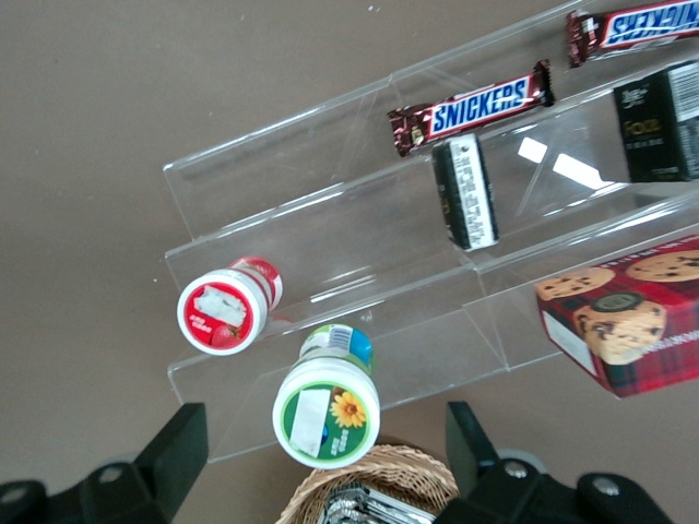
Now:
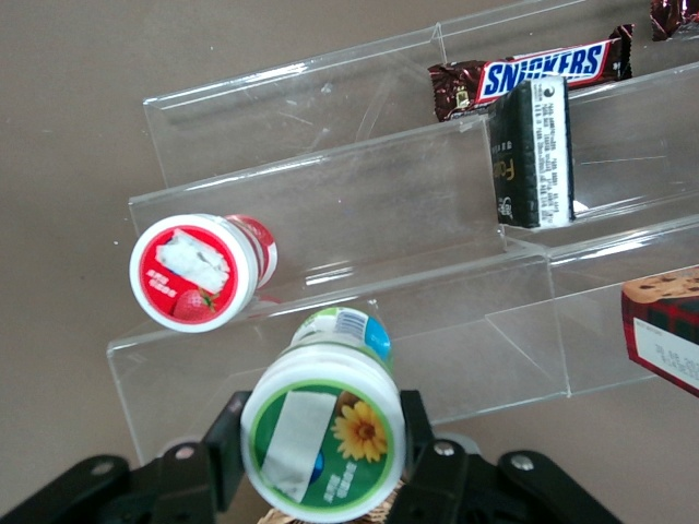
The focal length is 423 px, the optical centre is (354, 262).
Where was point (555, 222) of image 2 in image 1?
[482, 243]
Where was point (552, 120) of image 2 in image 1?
[470, 169]
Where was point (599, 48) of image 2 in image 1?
[523, 82]
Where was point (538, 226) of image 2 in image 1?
[470, 247]
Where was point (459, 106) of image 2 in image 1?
[415, 142]
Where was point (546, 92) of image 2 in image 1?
[463, 148]
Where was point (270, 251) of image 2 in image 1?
[276, 283]
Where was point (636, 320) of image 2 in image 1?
[544, 312]
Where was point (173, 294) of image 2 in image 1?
[209, 330]
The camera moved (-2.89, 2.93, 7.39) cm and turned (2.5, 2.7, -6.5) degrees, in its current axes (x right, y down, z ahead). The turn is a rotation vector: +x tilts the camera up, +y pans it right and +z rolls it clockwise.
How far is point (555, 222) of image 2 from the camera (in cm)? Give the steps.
Match in image 1: (482, 243)
Lens distortion: small
Corrected for the turn = (482, 243) rotated by (-2.5, -2.7, 6.5) degrees = (461, 275)
Parallax in x = 461 - 555 = -94 px
Pixels from centre = 461 - 354 = 107 px
Depth = (focal length * move right - pixels from centre * move ahead) / parallax = (423 * (-2.89) - 107 * 7.39) / (-94) = (-1222.47 - 790.73) / (-94) = -2013.2 / (-94) = 21.4 cm
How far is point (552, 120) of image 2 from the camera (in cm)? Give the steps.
Match in image 1: (470, 169)
Lens distortion: small
Corrected for the turn = (470, 169) rotated by (-2.5, -2.7, 6.5) degrees = (457, 201)
Parallax in x = 457 - 552 = -95 px
Pixels from centre = 457 - 354 = 103 px
Depth = (focal length * move right - pixels from centre * move ahead) / parallax = (423 * (-2.89) - 103 * 7.39) / (-95) = (-1222.47 - 761.17) / (-95) = -1983.64 / (-95) = 20.9 cm
